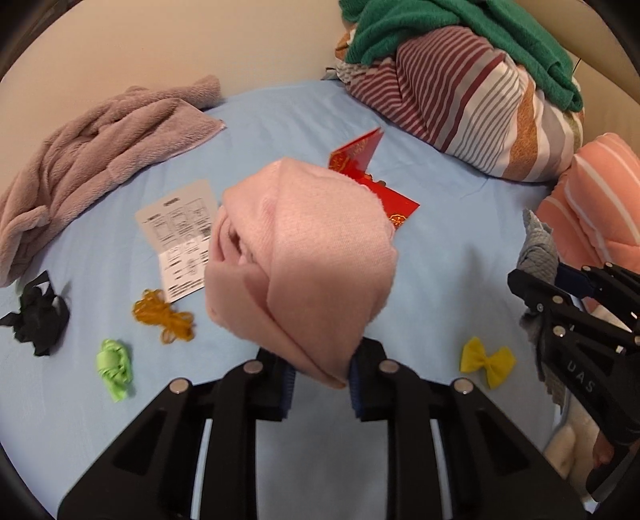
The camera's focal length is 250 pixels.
Point (398, 391): more than 200 millimeters from the lens or not? (yes/no)
=> no
Point (395, 311): more than 100 millimeters from the lens or not? (yes/no)
=> yes
Point (170, 194): more than 440 millimeters from the lens or not? (yes/no)
=> no
Point (185, 126): more than 160 millimeters from the lens or not? (yes/no)
=> yes
Point (424, 77): more than 100 millimeters from the lens or not? (yes/no)
=> yes
Point (289, 172): more than 50 millimeters from the lens or not? (yes/no)
=> yes
